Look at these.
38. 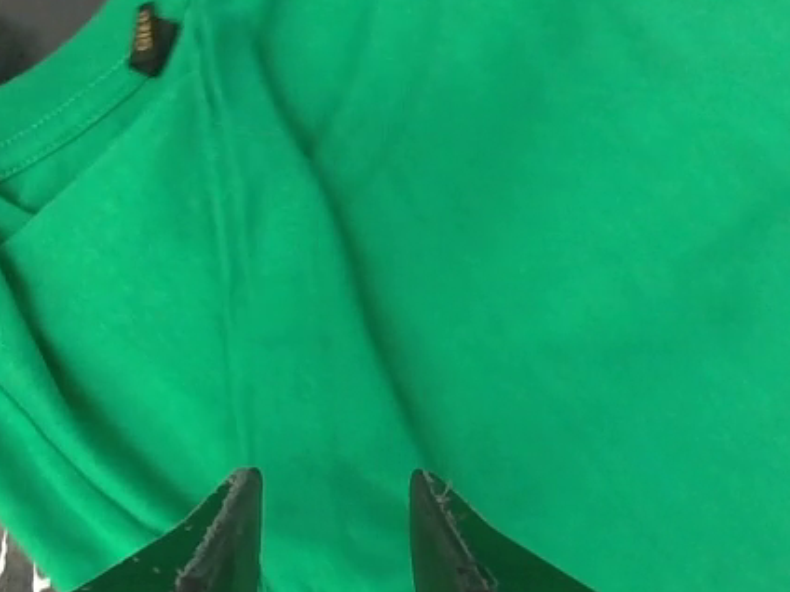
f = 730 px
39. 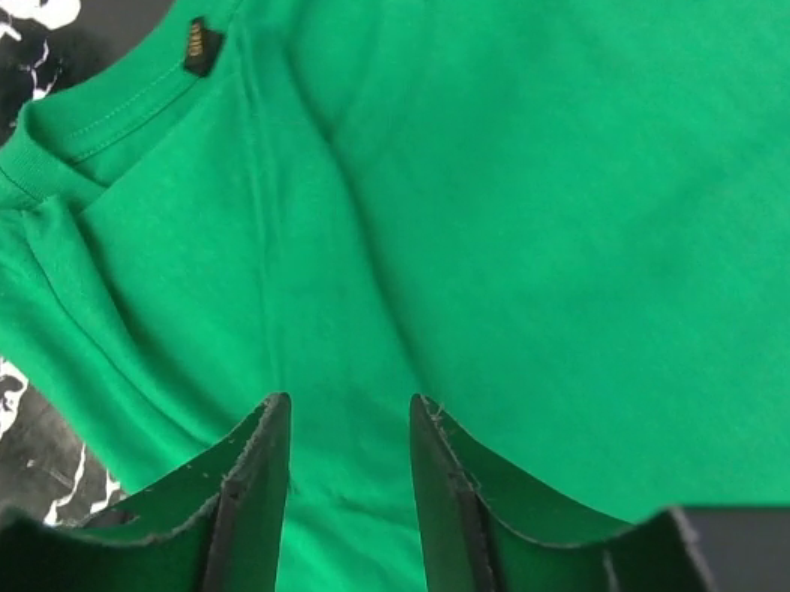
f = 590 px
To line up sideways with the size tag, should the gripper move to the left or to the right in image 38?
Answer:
left
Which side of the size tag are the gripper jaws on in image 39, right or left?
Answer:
right
